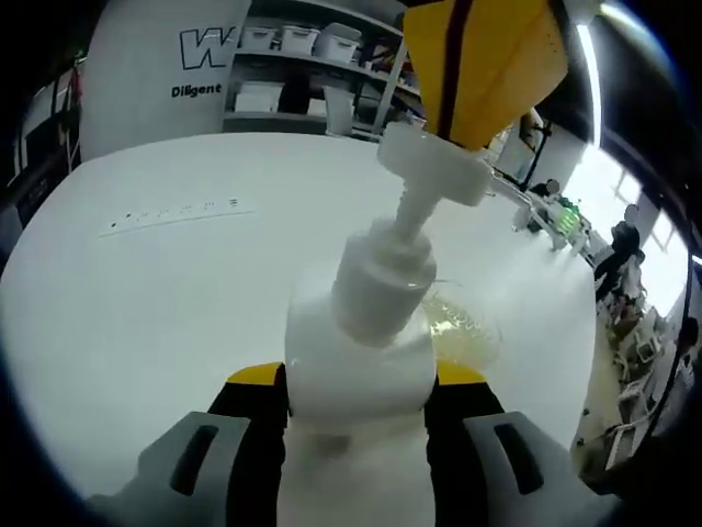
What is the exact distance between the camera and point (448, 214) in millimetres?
545

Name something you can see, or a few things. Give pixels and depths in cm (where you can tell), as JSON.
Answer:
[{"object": "clear cup", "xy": [470, 332]}, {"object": "white pump bottle", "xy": [357, 351], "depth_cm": 7.6}, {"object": "white table", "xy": [154, 286]}]

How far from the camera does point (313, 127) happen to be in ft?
7.373

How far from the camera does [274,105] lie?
1666mm

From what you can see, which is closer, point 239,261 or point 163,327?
point 163,327

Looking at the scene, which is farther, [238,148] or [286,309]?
[238,148]

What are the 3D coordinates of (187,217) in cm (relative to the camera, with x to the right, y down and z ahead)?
(-25.8, -7.0, 28.4)

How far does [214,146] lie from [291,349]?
0.735 metres

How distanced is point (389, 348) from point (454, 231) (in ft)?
1.534

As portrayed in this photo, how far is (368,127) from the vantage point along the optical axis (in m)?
2.162

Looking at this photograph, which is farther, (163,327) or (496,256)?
(496,256)

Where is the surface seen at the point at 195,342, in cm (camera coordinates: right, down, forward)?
(-14.6, 7.1, 16.7)

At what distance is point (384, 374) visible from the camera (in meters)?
0.075

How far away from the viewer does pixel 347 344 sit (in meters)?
0.077

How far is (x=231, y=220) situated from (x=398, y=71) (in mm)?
2434

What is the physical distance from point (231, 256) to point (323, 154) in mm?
521

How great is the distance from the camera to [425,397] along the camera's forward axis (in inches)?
3.06

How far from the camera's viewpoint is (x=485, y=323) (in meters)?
0.285
